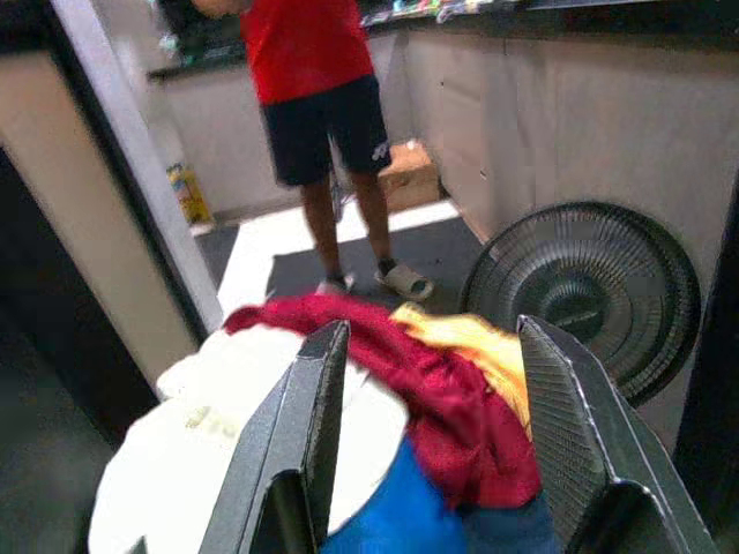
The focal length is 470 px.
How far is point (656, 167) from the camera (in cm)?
75.8
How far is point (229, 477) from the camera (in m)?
0.070
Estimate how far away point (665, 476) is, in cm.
6.7
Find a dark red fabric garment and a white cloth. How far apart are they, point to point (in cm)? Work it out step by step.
Dark red fabric garment: at (473, 449), depth ~ 34.3 cm
White cloth: at (159, 485), depth ~ 35.5 cm
Gap across the image ~ 23.7 cm
Depth gap = 35.5 - 34.3 = 1.2 cm
Straight-line distance = sqrt(gap across the image**2 + depth gap**2) = sqrt(23.7**2 + 1.2**2) = 23.7 cm
